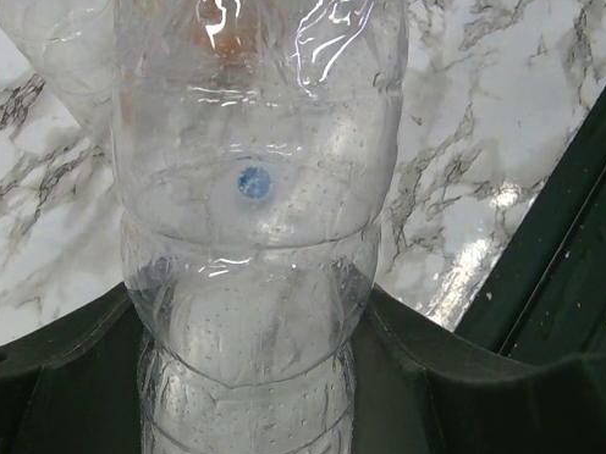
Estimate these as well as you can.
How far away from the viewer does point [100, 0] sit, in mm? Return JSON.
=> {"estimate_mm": 230}
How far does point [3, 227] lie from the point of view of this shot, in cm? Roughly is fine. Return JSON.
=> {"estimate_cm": 34}
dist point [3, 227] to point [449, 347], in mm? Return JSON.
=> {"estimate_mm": 360}
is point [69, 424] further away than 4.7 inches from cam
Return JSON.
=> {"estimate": false}
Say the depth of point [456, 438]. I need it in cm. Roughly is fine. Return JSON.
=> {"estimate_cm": 6}
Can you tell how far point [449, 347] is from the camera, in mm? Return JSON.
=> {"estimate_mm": 82}
